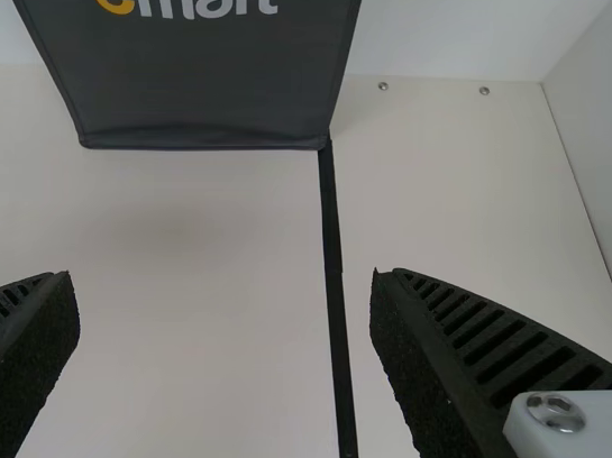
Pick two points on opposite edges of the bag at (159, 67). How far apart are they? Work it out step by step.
True size ≈ 29.0 cm
Edge pixels: (47, 67), (344, 67)
Size in pixels = 344 − 47 = 297 px
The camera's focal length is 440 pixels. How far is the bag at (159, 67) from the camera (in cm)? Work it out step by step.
Depth = focal length × true size / size in pixels = 440 × 29.0 / 297 = 43.0 cm
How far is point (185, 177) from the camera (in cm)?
51.4
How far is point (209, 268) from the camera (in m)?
0.467
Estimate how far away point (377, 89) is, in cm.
58.8
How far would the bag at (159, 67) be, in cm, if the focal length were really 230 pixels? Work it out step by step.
Depth = focal length × true size / size in pixels = 230 × 29.0 / 297 = 22.5 cm
